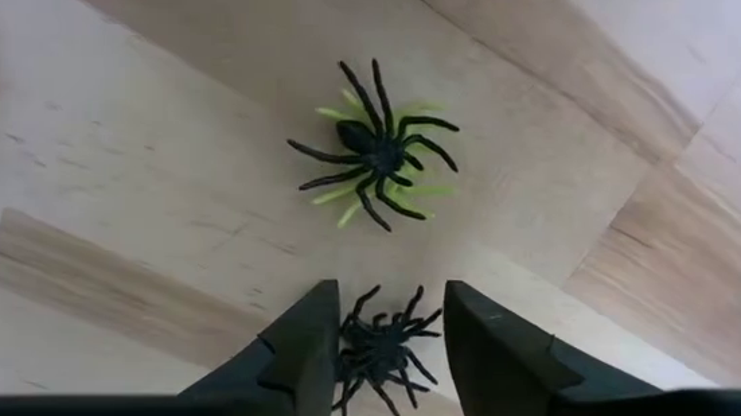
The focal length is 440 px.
Image-frame vertical shift to point the gripper at the black spider at column 378, row 146	up
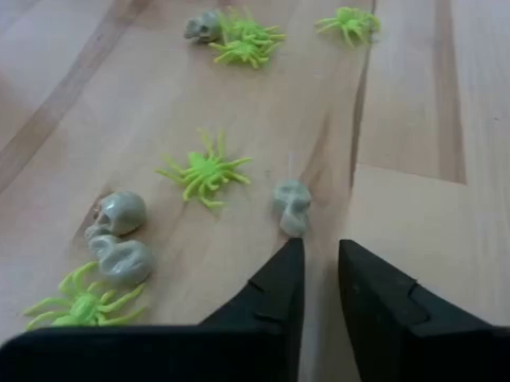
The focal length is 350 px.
Image-frame vertical shift to point the gripper at the green spider at column 210, row 173	up
